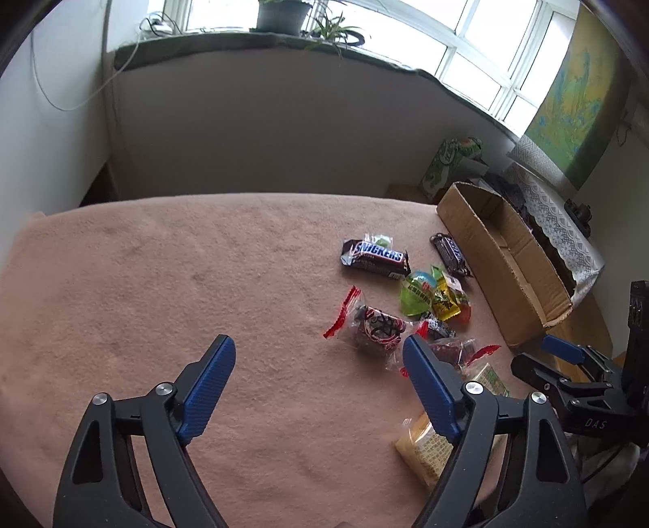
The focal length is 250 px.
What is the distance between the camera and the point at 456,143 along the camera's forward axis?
0.72 metres

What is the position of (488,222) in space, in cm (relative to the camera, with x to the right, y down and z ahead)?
(33.8, -9.4, 40.9)

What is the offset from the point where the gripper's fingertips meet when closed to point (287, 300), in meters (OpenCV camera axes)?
(-0.028, -0.008, 0.087)

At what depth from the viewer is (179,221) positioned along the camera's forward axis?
0.24m

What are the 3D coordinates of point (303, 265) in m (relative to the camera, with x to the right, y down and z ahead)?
(-0.016, -0.004, 0.245)

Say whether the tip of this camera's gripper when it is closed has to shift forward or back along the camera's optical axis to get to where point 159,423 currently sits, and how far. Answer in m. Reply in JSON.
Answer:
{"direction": "back", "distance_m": 0.078}

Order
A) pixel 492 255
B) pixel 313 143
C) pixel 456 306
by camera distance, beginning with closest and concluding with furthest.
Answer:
pixel 456 306 < pixel 492 255 < pixel 313 143

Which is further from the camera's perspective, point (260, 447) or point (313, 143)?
point (313, 143)

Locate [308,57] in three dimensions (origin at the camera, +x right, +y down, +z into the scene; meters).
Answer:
(-0.027, -0.528, 0.453)

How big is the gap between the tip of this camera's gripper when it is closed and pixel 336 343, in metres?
0.08

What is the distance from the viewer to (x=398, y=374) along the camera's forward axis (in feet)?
0.65

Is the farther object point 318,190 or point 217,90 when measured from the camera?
point 318,190

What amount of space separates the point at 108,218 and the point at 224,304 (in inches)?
7.51

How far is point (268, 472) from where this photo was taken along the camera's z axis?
0.13m

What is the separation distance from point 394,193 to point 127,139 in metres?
0.92

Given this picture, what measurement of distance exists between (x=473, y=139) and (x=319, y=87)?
1.960 ft

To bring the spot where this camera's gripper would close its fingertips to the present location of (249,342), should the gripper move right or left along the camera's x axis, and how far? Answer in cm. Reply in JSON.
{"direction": "left", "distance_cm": 5.5}

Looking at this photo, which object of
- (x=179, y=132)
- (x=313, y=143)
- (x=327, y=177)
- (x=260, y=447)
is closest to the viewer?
(x=260, y=447)

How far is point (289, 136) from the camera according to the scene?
642 millimetres

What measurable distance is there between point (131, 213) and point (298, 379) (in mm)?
255

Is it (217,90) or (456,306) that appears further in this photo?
(217,90)

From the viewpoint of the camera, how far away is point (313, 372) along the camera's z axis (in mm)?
185

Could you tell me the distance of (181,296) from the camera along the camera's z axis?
0.629 feet

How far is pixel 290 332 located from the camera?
20.1cm

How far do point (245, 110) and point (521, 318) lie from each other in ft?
2.36

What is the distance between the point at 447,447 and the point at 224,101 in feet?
2.45

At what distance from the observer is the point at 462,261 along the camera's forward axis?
29.2 cm
